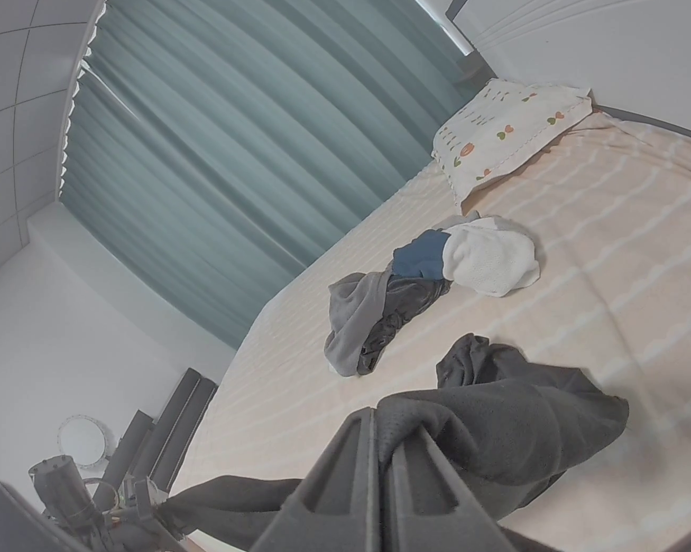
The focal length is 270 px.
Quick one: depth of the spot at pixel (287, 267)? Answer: Around 215.5 cm
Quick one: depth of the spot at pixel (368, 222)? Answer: Around 131.8 cm
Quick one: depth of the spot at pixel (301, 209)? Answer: Around 182.4 cm
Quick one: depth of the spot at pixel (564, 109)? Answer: Around 44.9 cm
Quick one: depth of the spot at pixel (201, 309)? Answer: Around 274.7 cm
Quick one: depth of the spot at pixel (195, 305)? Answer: Around 273.4 cm
